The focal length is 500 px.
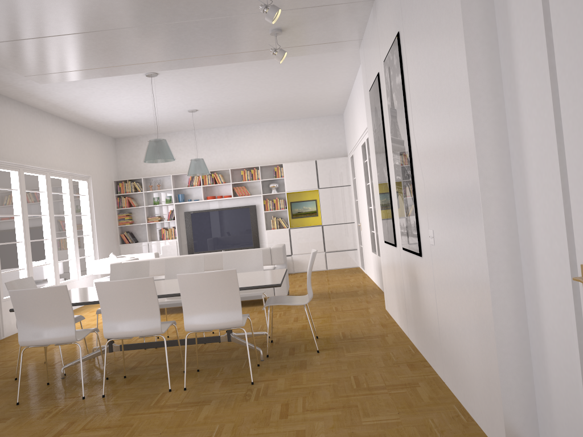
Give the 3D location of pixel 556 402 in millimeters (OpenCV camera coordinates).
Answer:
(1176, 861, 2239)

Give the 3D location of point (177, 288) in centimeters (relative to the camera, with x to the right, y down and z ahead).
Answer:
(-107, 76, 475)

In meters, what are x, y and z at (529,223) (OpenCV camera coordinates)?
(1.10, 0.07, 2.34)

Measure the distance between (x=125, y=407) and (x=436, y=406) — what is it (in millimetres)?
2228

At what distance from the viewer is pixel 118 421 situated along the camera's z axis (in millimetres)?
3479

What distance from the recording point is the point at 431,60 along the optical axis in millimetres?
3125

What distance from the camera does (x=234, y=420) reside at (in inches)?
130

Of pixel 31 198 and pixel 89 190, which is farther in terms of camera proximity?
pixel 89 190

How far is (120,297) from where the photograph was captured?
13.1 feet

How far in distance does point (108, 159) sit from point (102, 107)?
8.89 feet

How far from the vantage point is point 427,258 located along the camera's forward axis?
3775 mm

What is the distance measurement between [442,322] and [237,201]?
8.50m

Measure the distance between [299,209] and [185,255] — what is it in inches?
176

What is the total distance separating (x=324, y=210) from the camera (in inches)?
444

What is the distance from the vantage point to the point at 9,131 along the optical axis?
7.58 metres

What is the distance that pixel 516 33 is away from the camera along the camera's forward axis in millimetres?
2279

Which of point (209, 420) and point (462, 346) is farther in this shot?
point (209, 420)

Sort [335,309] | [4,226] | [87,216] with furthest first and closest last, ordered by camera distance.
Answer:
1. [87,216]
2. [4,226]
3. [335,309]

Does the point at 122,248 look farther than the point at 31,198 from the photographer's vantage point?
Yes

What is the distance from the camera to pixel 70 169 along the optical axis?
9448 mm

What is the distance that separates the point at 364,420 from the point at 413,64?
7.98 feet

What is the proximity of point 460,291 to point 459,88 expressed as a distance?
1.18m

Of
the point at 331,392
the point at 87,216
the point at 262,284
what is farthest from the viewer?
the point at 87,216
